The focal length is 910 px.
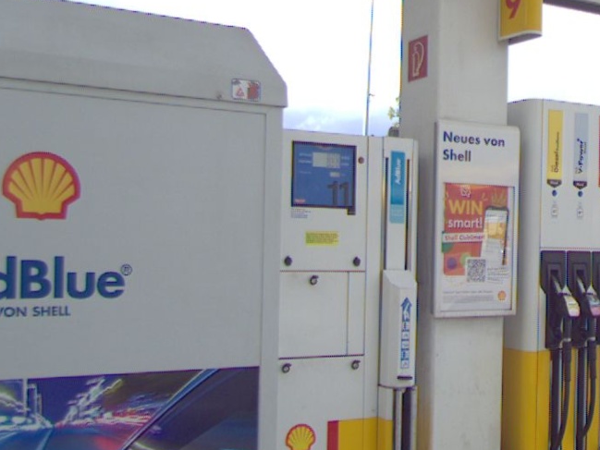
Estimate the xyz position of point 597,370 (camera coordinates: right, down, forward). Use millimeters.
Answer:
(1515, 719, 4456)

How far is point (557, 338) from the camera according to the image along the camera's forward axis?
169 inches

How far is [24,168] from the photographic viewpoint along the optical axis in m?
3.37

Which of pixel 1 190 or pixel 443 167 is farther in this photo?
pixel 443 167

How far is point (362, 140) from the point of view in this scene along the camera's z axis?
4013 mm

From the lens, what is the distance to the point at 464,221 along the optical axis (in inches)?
164

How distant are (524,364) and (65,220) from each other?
7.10ft

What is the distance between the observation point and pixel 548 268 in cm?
425

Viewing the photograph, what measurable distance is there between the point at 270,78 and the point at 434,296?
1.18 meters

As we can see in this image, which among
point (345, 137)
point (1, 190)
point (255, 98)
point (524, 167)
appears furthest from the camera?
point (524, 167)

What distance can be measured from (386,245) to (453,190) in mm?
403

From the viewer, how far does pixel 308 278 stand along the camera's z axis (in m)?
3.90

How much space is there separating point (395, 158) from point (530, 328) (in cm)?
105

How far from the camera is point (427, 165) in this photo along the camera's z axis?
409 cm

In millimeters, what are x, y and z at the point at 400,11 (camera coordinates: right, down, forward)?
(487, -986, 4369)

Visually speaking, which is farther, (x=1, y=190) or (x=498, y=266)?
(x=498, y=266)

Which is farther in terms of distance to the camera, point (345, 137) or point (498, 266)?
point (498, 266)

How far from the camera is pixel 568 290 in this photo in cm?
435

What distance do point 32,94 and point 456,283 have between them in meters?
1.93

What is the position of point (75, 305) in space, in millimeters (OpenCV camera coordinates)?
(-769, 275, 3427)

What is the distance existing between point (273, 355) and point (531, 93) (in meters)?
1.73

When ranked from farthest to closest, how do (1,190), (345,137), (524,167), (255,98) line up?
(524,167), (345,137), (255,98), (1,190)

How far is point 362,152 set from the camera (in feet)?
13.2
